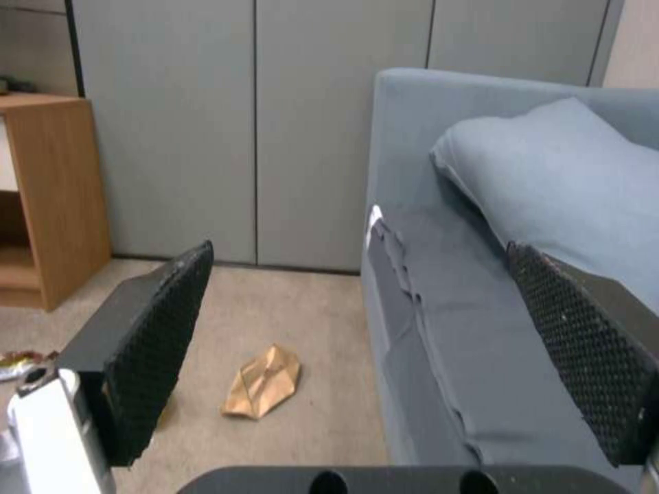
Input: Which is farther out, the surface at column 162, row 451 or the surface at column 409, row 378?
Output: surface at column 162, row 451
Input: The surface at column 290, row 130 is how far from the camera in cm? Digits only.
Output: 113.7
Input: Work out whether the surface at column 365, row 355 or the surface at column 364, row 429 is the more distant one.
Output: surface at column 365, row 355
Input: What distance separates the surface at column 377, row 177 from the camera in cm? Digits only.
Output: 99.6
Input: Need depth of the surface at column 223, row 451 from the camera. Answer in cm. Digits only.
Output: 62.8
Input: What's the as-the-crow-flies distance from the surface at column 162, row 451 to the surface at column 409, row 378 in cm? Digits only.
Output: 49.7
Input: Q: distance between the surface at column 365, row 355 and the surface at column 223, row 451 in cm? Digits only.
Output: 40.3
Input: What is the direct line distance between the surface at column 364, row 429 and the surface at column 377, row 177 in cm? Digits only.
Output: 54.1
